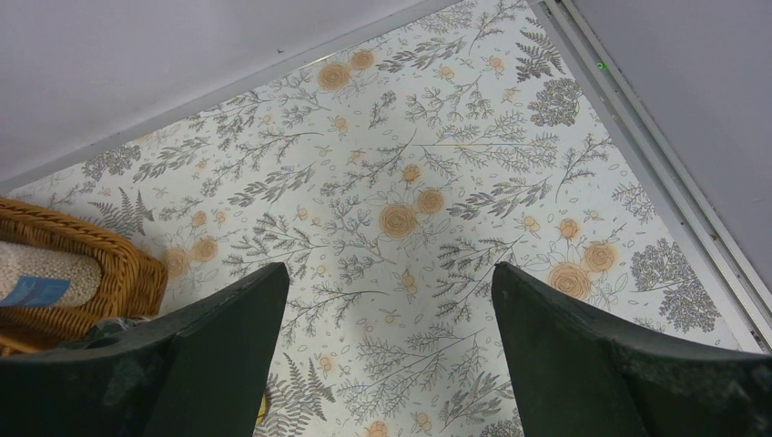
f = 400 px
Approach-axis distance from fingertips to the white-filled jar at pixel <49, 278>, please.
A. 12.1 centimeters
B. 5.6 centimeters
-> A
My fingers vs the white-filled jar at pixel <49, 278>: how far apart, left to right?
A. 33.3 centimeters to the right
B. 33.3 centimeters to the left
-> B
